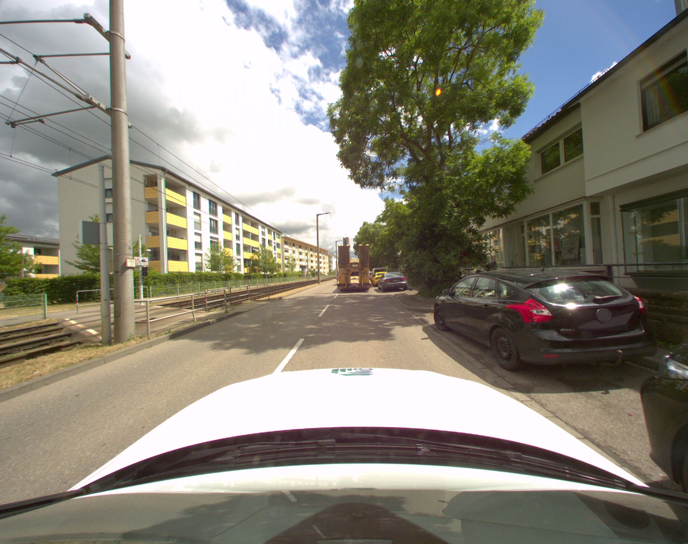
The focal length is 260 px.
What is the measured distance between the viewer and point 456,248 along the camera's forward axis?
10720 mm

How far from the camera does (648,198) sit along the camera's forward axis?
6854 millimetres

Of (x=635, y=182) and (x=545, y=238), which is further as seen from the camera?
(x=545, y=238)

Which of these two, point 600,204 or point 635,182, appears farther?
point 600,204

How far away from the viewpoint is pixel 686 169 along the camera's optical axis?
6.26 metres

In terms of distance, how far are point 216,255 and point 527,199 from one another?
1431 inches

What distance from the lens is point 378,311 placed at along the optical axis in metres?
9.78

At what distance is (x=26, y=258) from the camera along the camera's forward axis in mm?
17619

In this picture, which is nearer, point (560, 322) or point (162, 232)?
point (560, 322)

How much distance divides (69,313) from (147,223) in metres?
20.3

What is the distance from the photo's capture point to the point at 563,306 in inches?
129

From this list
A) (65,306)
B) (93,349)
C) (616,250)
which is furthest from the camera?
(65,306)

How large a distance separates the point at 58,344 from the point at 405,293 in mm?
13821

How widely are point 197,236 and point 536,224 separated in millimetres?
37533

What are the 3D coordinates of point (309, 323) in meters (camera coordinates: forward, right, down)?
(7.75, -1.17, 1.56)

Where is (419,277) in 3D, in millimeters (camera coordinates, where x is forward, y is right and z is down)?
(12976, 3548, 331)

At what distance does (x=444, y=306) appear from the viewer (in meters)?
6.15

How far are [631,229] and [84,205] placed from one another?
4416cm

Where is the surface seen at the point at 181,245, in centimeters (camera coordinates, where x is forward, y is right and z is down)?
(3166, -2053, -309)

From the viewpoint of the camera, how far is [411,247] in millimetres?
12282

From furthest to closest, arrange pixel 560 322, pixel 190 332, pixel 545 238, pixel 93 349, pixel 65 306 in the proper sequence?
pixel 65 306, pixel 545 238, pixel 190 332, pixel 93 349, pixel 560 322

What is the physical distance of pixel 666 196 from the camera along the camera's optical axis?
642cm

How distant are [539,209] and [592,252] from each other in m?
3.58
